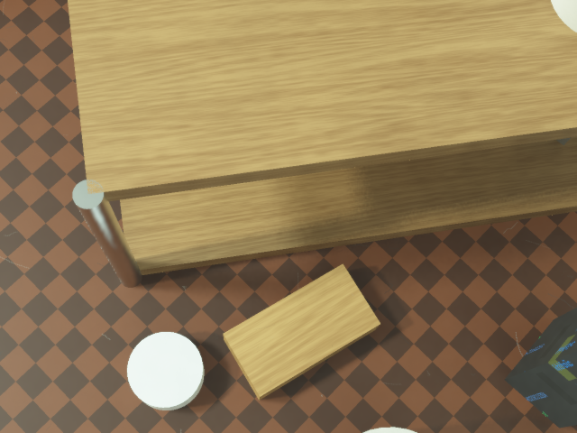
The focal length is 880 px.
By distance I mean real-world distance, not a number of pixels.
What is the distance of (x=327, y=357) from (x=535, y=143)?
185mm

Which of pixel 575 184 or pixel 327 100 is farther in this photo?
pixel 575 184

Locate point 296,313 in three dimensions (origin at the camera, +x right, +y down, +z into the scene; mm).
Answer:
(4, 55, 495)

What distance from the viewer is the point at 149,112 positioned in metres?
0.382

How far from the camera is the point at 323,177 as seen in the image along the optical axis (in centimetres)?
52.8

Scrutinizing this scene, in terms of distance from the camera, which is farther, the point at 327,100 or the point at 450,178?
the point at 450,178

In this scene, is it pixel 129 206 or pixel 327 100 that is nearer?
pixel 327 100

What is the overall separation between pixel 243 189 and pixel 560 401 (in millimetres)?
214

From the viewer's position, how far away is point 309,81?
391mm

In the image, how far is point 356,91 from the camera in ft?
1.282

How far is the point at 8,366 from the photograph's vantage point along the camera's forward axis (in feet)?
1.636

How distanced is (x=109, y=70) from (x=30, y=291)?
0.180 m

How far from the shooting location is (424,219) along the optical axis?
0.524 meters

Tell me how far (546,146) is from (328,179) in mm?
138

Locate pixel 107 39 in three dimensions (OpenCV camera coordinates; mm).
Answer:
(-81, -79, 392)

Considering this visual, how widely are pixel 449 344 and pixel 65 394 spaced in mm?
223

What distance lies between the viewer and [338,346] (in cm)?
49.1

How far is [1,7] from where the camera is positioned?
564 mm

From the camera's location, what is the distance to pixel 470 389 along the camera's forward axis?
509 millimetres

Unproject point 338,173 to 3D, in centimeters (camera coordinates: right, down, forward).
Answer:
(3.0, -2.6, 53.0)

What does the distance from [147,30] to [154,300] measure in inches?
7.08
